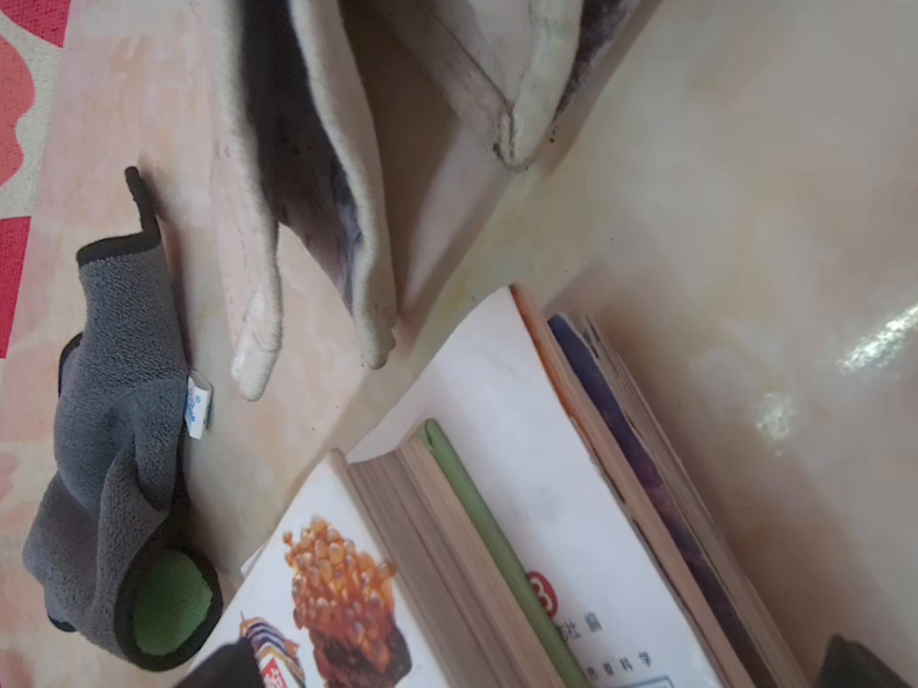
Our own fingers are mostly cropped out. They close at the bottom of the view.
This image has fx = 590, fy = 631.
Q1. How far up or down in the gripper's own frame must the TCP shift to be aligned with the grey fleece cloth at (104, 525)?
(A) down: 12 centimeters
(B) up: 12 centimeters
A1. A

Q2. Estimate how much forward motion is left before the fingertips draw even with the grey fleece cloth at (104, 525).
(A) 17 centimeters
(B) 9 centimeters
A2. A

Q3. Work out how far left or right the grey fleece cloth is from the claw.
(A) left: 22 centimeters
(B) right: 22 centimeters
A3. A

